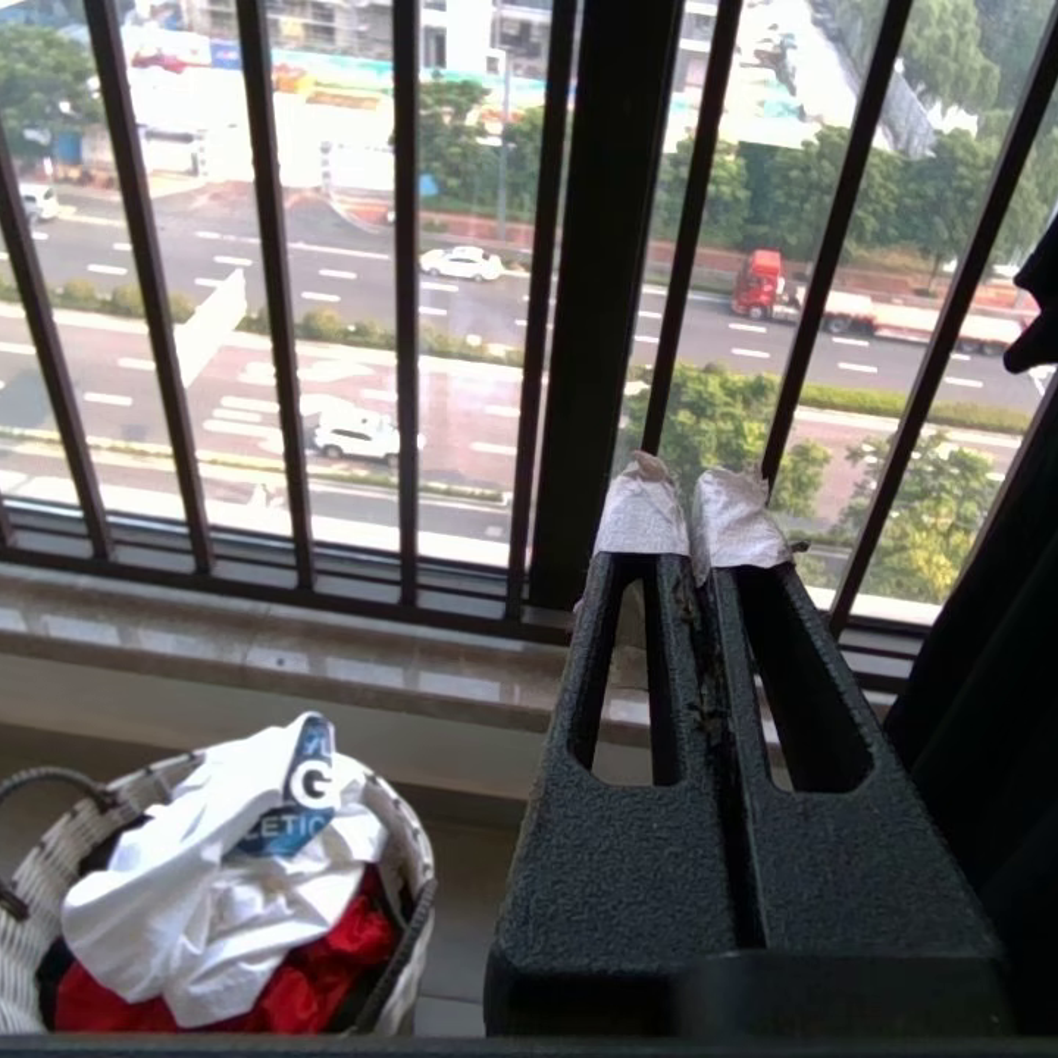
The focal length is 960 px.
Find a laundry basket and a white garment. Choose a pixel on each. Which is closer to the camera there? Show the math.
Laundry basket: at (28, 898), depth ≈ 86.7 cm
White garment: at (184, 920), depth ≈ 75.4 cm
Depths: 75.4 < 86.7
Answer: white garment
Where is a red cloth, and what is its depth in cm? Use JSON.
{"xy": [315, 979], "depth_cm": 80.5}
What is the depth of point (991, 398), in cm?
99.5
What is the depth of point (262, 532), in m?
1.222
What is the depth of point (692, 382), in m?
1.022
